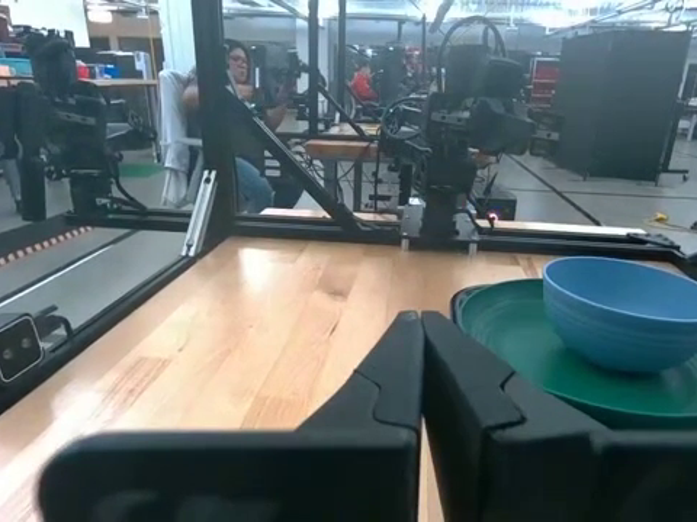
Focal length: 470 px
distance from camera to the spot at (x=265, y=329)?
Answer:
49.3 cm
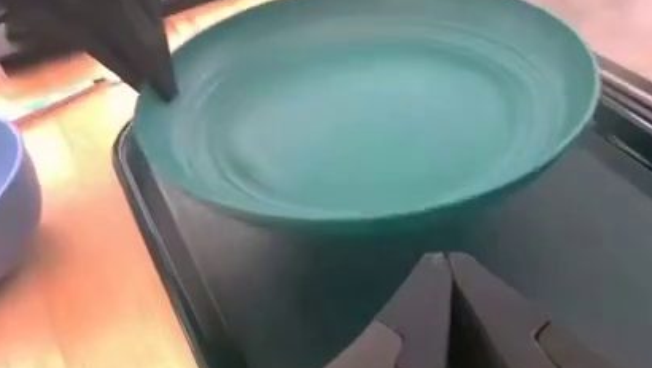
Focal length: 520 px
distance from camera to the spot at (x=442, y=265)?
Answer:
9.5 cm
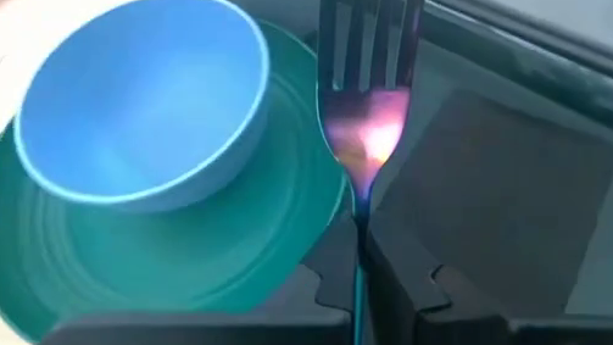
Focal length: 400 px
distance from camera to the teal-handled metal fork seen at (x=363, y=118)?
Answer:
11.0 cm
